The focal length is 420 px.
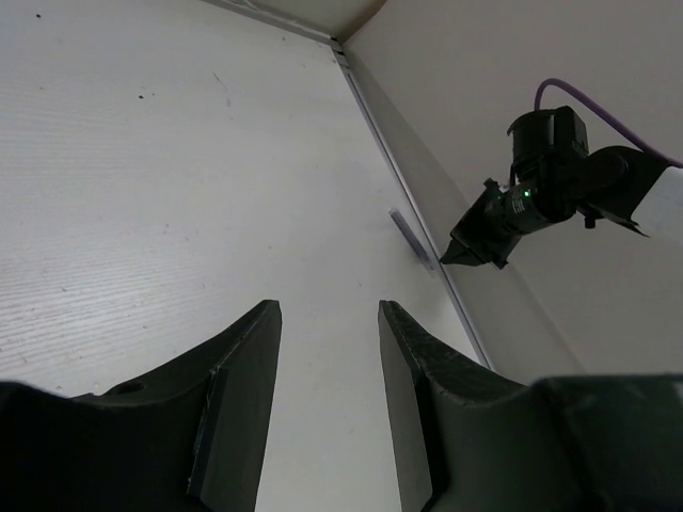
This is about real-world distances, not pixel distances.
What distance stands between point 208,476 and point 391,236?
1.695ft

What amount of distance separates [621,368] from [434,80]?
51.9 cm

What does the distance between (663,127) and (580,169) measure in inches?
9.05

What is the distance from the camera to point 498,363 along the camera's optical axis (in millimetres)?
671

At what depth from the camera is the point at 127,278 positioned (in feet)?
1.015

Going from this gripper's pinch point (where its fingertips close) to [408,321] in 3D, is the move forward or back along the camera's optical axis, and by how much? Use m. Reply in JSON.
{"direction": "back", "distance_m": 0.032}

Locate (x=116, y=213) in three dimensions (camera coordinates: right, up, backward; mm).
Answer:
(-178, 38, -324)

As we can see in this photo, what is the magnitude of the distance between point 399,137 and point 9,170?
579 millimetres

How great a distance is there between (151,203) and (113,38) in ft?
0.581

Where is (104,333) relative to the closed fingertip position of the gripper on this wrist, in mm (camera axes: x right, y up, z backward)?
(-159, -33, -134)

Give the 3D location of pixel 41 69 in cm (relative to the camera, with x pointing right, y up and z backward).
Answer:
(-24.2, 15.4, -33.0)

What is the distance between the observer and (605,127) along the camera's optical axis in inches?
21.72

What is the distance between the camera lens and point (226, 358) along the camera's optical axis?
0.090m

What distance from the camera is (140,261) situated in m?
0.321

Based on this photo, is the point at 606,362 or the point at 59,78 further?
the point at 606,362

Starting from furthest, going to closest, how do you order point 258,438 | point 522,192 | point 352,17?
point 352,17 > point 522,192 > point 258,438

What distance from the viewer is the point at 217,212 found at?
1.280 ft

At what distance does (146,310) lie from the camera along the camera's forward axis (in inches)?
12.17

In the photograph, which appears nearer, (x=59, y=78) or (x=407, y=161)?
(x=59, y=78)

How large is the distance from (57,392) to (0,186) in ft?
0.471

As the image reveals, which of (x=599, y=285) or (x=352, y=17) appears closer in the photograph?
(x=599, y=285)

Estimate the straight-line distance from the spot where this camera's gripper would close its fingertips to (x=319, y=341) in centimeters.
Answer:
27.0

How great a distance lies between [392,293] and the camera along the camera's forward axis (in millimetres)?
524

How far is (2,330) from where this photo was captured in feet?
0.811

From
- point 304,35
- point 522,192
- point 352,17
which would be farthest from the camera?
point 352,17

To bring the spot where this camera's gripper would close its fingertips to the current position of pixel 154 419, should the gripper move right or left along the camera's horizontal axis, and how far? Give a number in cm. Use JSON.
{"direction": "left", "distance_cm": 1.8}

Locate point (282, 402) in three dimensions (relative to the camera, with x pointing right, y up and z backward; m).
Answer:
(-0.053, -0.120, -0.355)
